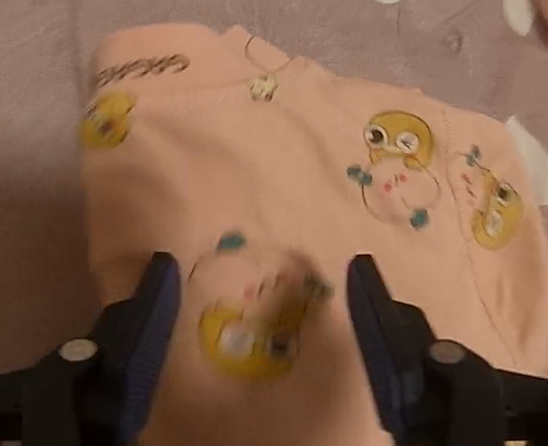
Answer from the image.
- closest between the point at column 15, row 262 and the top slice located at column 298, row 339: Can't see any top slice.
- estimated depth of the small peach garment located at column 305, row 187: 151 mm.
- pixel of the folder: Not in view.
